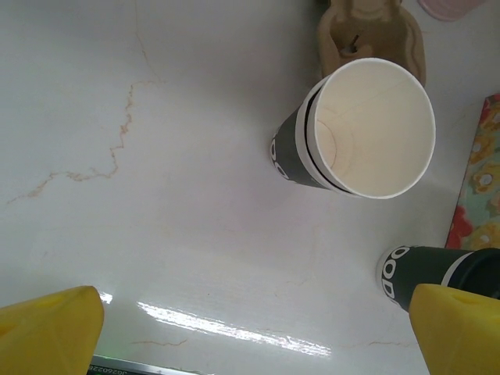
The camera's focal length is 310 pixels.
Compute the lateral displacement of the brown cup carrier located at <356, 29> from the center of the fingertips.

9.8cm to the right.

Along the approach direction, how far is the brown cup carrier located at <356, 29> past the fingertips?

The brown cup carrier located at <356, 29> is 25.8cm ahead.

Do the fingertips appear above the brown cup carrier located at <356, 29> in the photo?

No.

